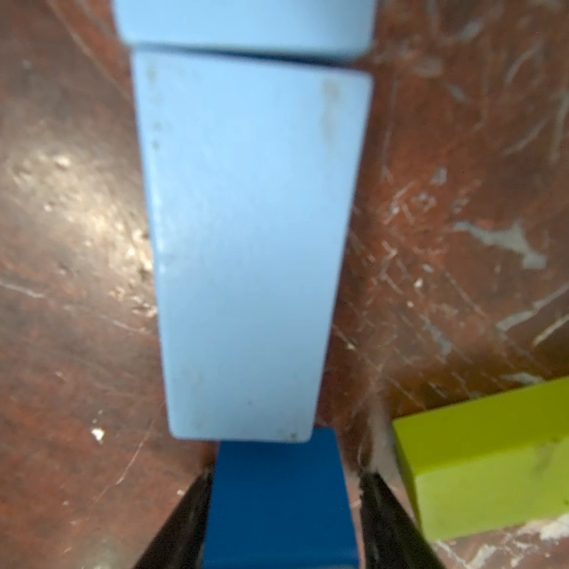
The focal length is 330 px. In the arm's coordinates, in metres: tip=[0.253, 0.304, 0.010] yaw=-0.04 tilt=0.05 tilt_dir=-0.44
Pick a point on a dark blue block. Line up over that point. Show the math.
Dark blue block: pixel (279, 512)
Going straight down, the gripper lands at: (290, 477)
Error right in the image ≈ -0.004 m
Error up in the image ≈ 0.021 m (measured parallel to the ground, though from here the point appears below the landing spot)
Image right, in the arm's axes = (cos(yaw), sin(yaw)) = (cos(-0.04), sin(-0.04)) = (0.999, -0.040)
Image up, in the arm's axes = (-sin(yaw), cos(yaw)) = (0.040, 0.999)
Move = error right × image right + error up × image up = -0.004 × (0.999, -0.040) + 0.021 × (0.040, 0.999) = (-0.003, 0.021) m
Goal = tip + move = (0.253, 0.304) + (-0.003, 0.021) = (0.250, 0.325) m
Length of the move = √((-0.003)² + 0.021²) = 0.021 m
Already lined up (within 0.02 m)? 0.021 ≥ 0.02, so no
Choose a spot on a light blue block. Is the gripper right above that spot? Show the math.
Light blue block: pixel (244, 246)
Going straight down, the gripper lands at: (290, 477)
Error right in the image ≈ -0.008 m
Error up in the image ≈ 0.073 m
Image right, in the arm's axes = (cos(yaw), sin(yaw)) = (cos(-0.04), sin(-0.04)) = (0.999, -0.040)
Image up, in the arm's axes = (-sin(yaw), cos(yaw)) = (0.040, 0.999)
Move = error right × image right + error up × image up = -0.008 × (0.999, -0.040) + 0.073 × (0.040, 0.999) = (-0.005, 0.073) m
Goal = tip + move = (0.253, 0.304) + (-0.005, 0.073) = (0.248, 0.377) m
Length of the move = √((-0.005)² + 0.073²) = 0.073 m
Lined up (within 0.02 m)? 0.073 ≥ 0.02, so no
